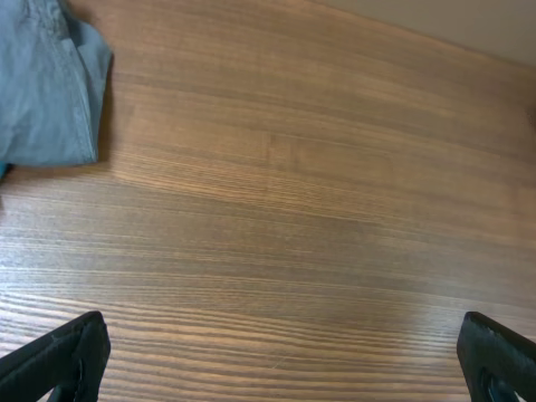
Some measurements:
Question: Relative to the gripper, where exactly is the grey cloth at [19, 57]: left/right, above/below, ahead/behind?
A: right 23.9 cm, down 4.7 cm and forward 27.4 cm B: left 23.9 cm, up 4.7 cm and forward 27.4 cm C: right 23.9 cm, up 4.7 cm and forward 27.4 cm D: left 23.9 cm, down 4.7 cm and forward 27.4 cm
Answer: B

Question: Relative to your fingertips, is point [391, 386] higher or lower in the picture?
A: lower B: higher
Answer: A

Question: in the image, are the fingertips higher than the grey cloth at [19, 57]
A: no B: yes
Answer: A

